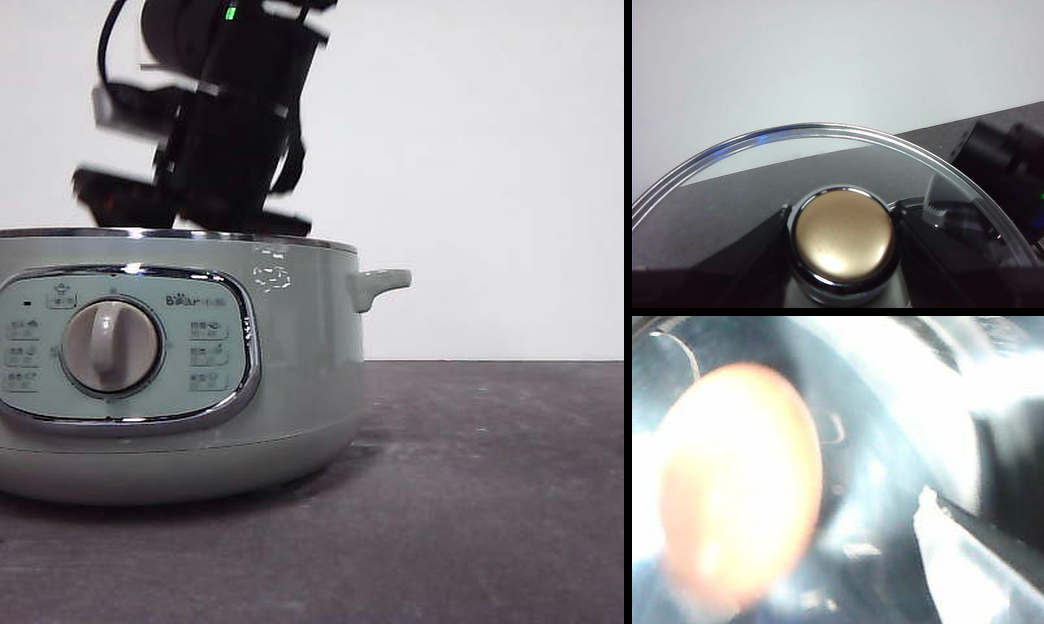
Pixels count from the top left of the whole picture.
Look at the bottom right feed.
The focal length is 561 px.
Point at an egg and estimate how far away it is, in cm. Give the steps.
Position in the image: (740, 485)
Endpoints: (737, 365), (742, 608)
Size in the image = sqrt((742 - 737)^2 + (608 - 365)^2) = 243 px
True size: about 5.4 cm
Distance from the camera = focal length * true size / size in the image = 561 * 5.4 / 243 = 12.5 cm
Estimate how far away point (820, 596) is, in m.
0.184
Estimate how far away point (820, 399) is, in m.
0.191
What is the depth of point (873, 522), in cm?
18.6
